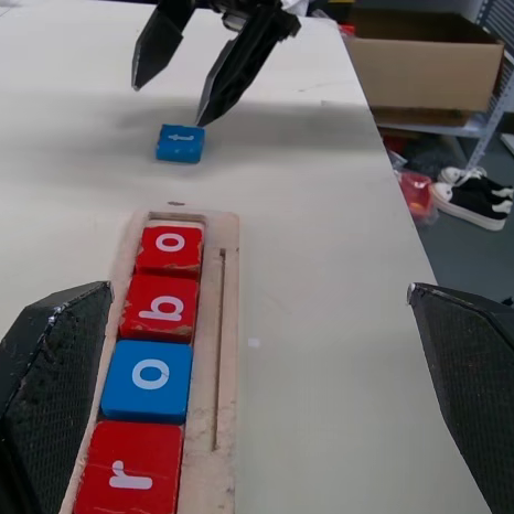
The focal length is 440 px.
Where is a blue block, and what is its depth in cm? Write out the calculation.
Position in the image: (147, 386)
Opposite edges: (106, 378), (188, 385)
Apparent size = sqrt((188 - 106)**2 + (385 - 378)**2) = 82 px
Real size ~ 3.1 cm
Distance from the camera = focal length * real size / apparent size = 440 * 3.1 / 82 = 16.6 cm
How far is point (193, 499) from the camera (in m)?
0.142
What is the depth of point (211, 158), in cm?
30.1
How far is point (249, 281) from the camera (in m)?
0.222
